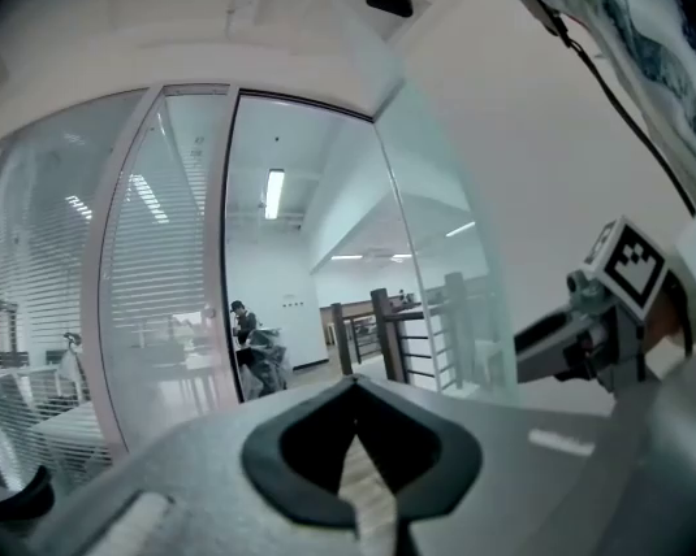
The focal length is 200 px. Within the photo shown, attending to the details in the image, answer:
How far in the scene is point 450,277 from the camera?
96.1 cm

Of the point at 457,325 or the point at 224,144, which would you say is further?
the point at 457,325

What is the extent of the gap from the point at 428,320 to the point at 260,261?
359.4 cm

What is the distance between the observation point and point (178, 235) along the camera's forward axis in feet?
1.626

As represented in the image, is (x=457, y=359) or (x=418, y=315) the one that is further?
(x=418, y=315)

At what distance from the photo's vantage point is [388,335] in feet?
6.265

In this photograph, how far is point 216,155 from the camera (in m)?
0.590

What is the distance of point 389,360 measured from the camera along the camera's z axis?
6.220 ft

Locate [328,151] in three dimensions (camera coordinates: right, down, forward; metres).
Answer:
(-0.281, -1.859, 2.577)

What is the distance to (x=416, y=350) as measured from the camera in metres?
1.773

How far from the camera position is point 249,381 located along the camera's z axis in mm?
1218

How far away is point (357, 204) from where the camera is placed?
222.6 centimetres

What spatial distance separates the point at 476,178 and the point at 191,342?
1.336 metres

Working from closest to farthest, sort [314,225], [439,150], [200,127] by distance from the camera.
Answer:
[200,127]
[439,150]
[314,225]

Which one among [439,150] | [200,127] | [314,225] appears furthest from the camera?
[314,225]

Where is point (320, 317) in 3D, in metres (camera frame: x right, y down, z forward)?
(-0.588, 0.857, 4.140)

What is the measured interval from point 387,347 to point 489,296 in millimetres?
1281

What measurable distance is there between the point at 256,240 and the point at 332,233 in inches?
73.44

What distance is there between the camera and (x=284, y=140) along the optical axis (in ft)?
7.319

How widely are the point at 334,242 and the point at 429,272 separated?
2.054m

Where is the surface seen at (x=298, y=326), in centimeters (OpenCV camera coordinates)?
(-100.0, 98.8, 382.3)

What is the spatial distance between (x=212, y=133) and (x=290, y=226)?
3.701 meters

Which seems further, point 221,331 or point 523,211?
point 523,211
